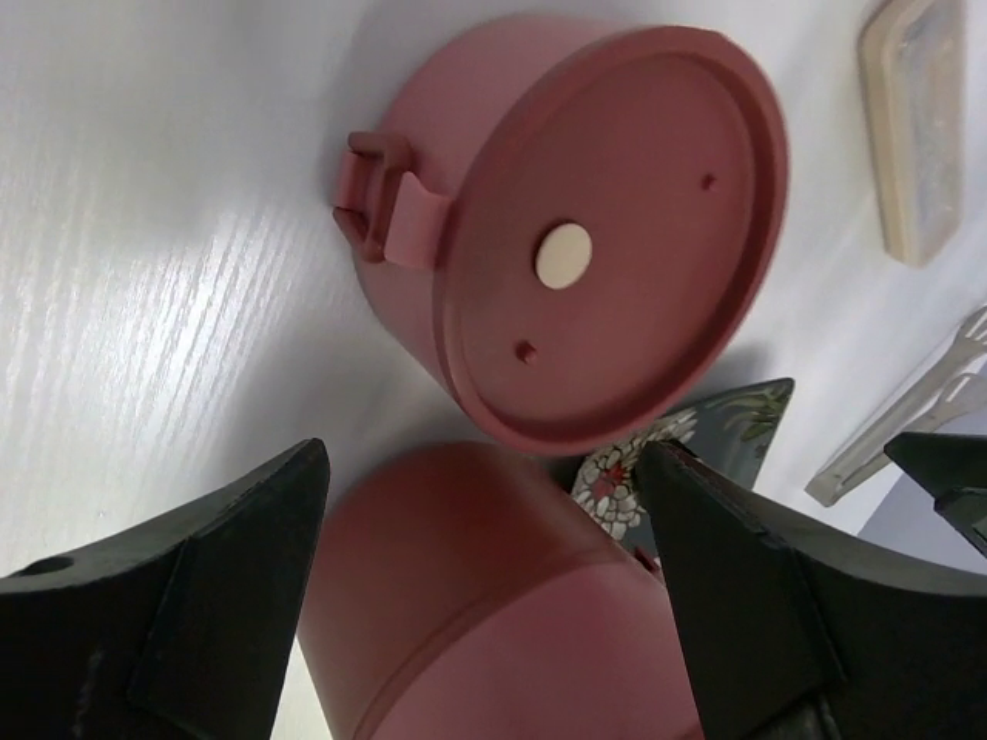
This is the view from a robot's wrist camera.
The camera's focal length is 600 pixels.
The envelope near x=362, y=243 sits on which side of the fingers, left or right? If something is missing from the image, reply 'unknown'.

unknown

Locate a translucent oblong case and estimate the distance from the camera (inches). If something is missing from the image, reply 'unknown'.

x=919, y=116, 13 inches

